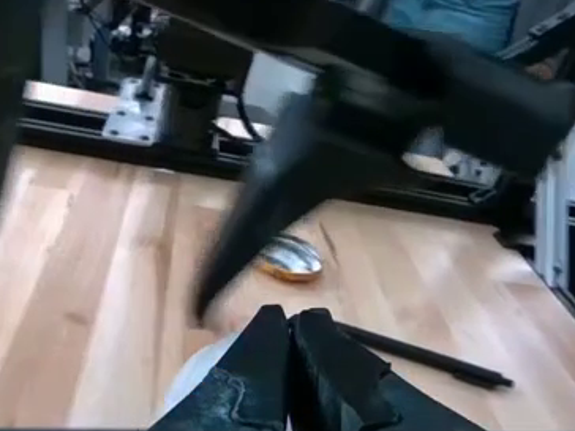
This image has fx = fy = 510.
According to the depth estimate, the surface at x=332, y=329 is 3.6 inches from the camera.
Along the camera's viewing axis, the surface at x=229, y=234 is 5.3 inches out.
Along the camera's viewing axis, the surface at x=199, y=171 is 20.4 inches out.
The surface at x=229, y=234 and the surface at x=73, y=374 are 7.7 inches apart.
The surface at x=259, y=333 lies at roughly 3.5 inches from the camera.
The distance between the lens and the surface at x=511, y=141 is 4.6 inches.
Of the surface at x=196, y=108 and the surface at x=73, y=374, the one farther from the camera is the surface at x=196, y=108.
